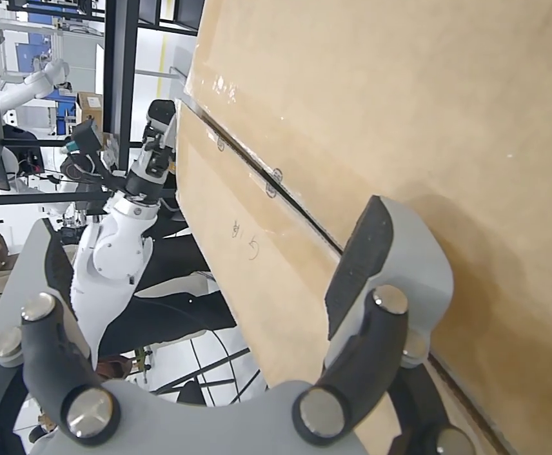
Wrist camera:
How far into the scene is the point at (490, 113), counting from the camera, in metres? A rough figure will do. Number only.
0.09
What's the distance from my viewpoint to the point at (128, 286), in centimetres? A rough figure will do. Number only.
49
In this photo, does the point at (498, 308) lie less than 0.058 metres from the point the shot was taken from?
nope
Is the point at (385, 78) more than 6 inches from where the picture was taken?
nope
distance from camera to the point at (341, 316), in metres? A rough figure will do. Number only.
0.09
